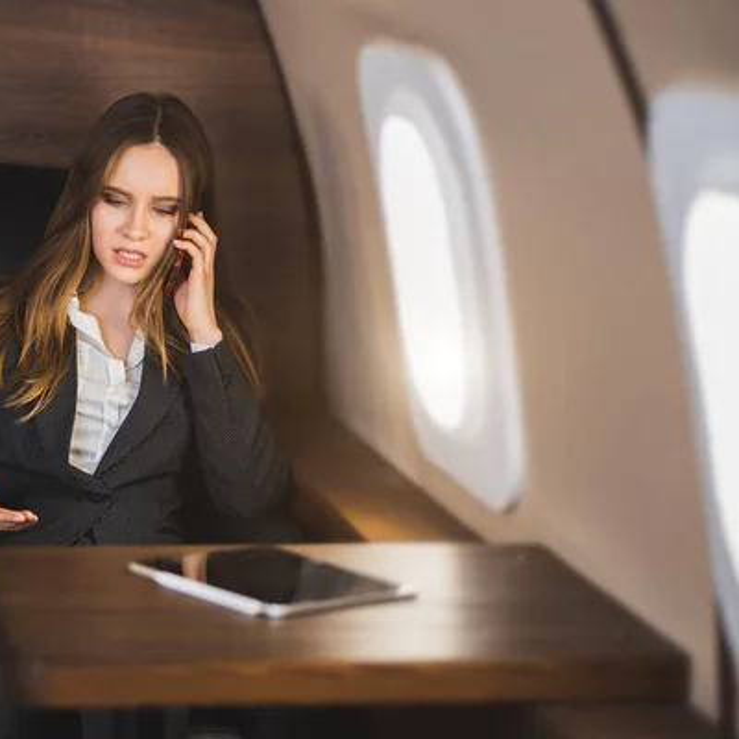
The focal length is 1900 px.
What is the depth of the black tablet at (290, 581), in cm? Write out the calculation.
Opposite edges: (128, 567), (416, 596)
True size ~ 32.1 cm
Apparent size = sqrt((416 - 128)**2 + (596 - 567)**2) = 289 px
Distance = focal length * true size / apparent size = 1900 * 32.1 / 289 = 211.0 cm
